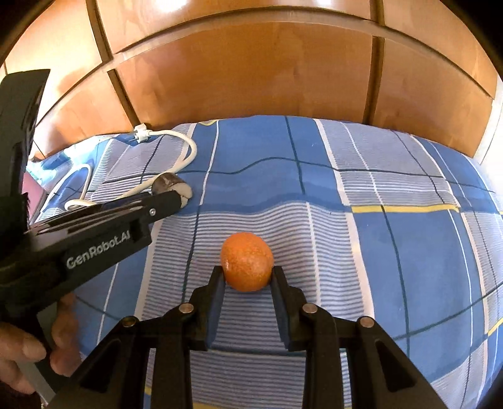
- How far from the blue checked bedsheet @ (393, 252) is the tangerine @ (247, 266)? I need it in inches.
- ~4.6 in.
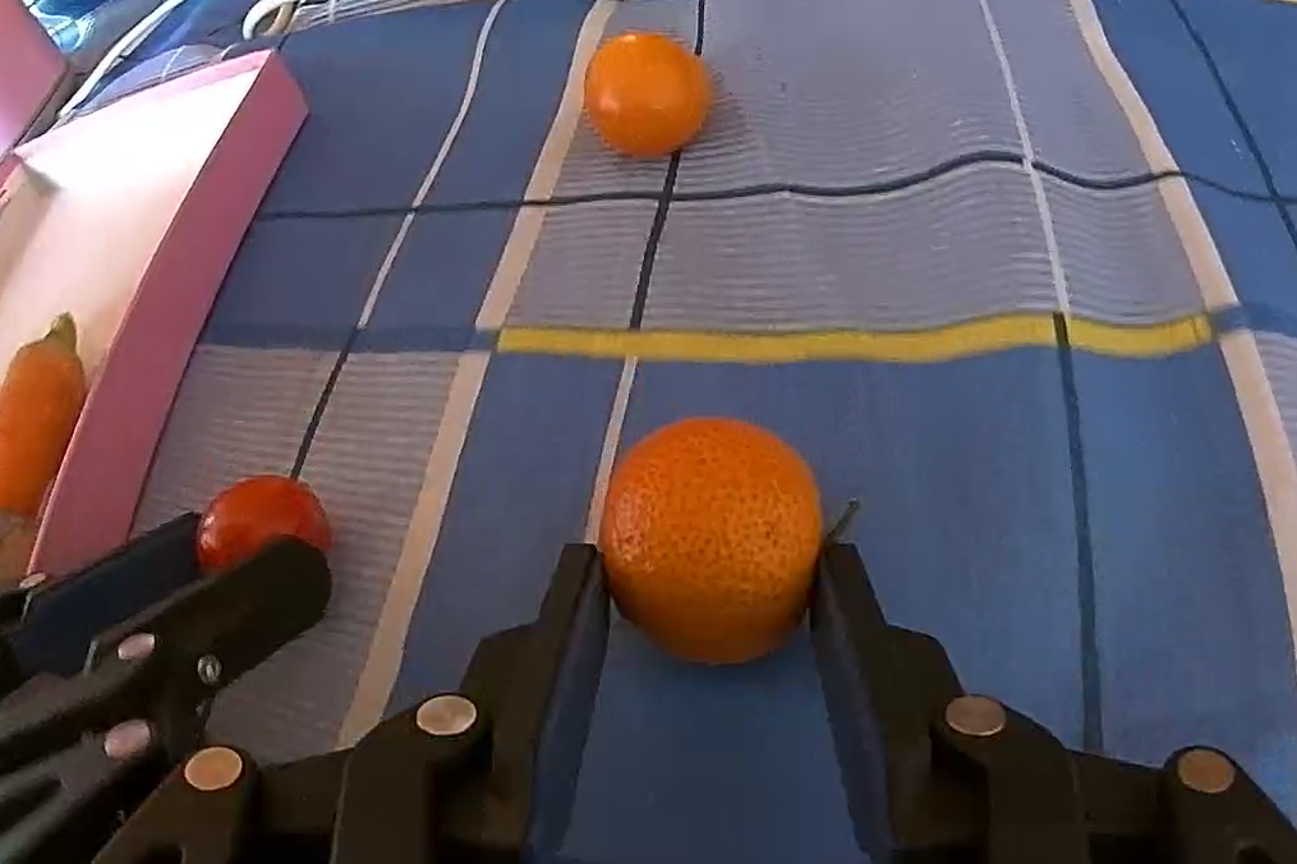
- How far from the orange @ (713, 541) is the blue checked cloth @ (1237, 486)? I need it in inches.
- ~4.0 in.
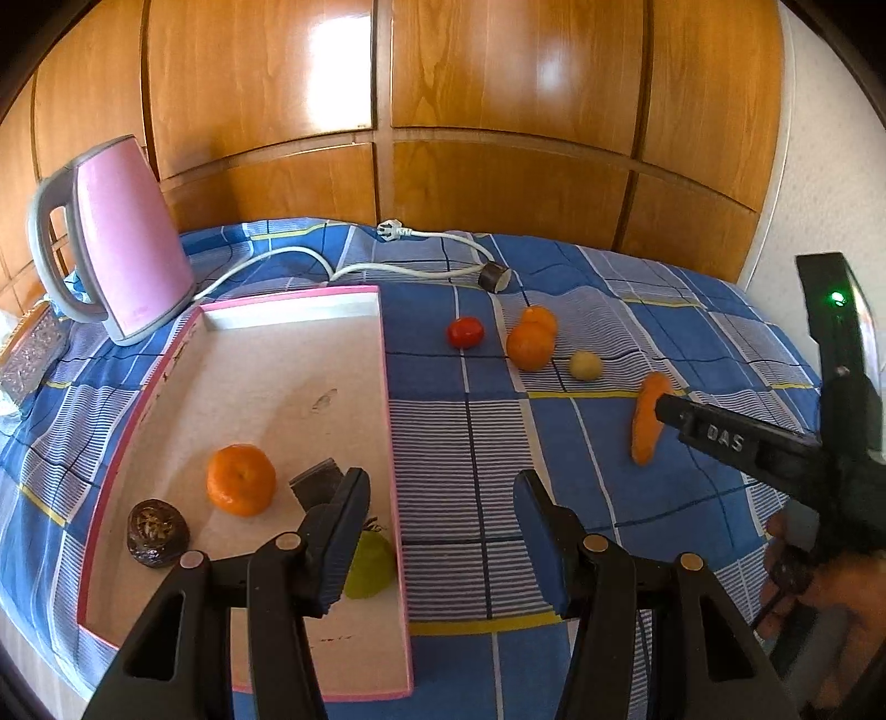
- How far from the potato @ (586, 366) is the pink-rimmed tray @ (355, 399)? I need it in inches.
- ~7.0 in.
